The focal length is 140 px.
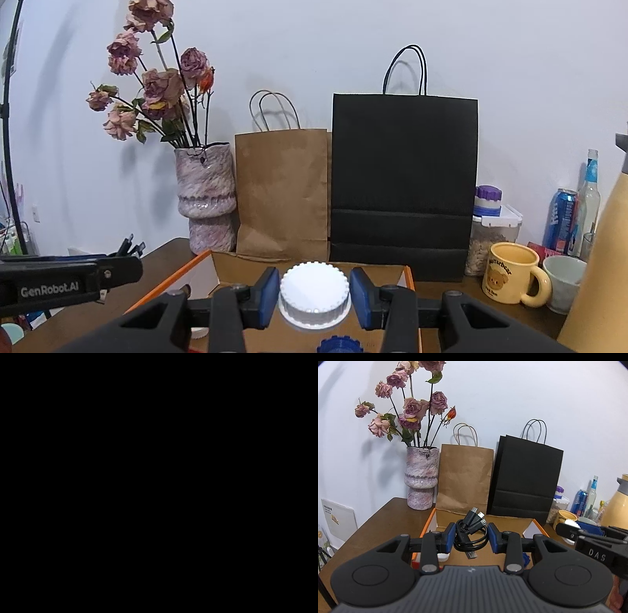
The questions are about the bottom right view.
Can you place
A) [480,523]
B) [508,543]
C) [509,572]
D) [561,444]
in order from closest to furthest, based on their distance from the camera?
1. [509,572]
2. [508,543]
3. [480,523]
4. [561,444]

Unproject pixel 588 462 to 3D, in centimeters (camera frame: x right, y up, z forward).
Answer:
(63.8, 15.3, 59.5)

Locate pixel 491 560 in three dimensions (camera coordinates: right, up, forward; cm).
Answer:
(4.9, -18.2, 34.6)

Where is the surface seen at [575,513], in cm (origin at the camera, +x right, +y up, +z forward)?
(56.6, -12.5, 63.7)

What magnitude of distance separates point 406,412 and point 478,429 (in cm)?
30.5

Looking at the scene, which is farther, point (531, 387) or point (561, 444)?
point (561, 444)

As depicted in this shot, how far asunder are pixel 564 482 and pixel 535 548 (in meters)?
0.701

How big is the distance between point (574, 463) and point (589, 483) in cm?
18.1

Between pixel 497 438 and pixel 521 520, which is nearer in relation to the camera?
pixel 521 520

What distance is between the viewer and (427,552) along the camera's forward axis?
2.85 inches

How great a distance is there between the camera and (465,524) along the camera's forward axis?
152 millimetres

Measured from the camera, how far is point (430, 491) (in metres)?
0.546

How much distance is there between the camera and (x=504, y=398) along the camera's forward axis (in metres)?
0.510

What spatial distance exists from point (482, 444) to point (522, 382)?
352mm

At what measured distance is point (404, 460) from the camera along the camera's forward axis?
586 mm

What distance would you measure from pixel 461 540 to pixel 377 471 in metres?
0.664

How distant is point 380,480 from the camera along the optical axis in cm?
61.2

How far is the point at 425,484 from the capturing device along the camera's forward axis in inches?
19.64

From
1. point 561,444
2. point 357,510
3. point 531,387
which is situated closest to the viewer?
point 531,387

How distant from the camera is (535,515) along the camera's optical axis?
0.545 meters

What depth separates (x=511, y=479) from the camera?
1.663 feet

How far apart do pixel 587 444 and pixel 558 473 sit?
342 mm

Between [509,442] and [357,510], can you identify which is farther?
[357,510]
